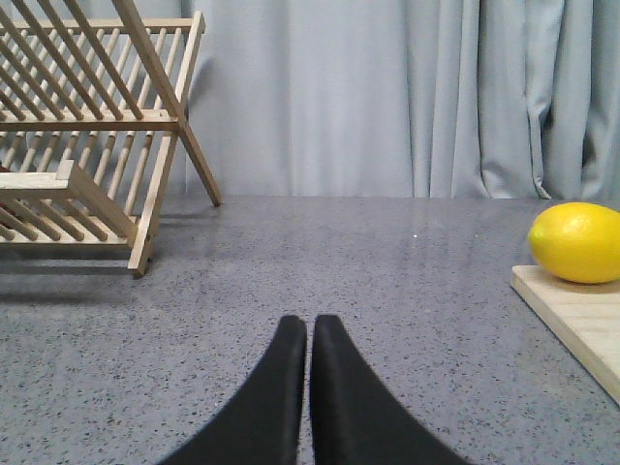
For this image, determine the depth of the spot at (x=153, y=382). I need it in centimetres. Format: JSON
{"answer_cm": 30.2}
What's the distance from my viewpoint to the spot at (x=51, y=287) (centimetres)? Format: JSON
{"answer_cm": 44.5}
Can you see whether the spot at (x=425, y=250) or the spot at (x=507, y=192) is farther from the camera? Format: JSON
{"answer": "spot at (x=507, y=192)"}
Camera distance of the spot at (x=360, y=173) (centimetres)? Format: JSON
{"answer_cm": 77.0}
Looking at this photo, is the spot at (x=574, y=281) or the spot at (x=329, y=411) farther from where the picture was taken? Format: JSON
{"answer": "spot at (x=574, y=281)"}
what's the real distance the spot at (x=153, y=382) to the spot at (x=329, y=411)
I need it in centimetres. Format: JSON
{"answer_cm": 25.5}
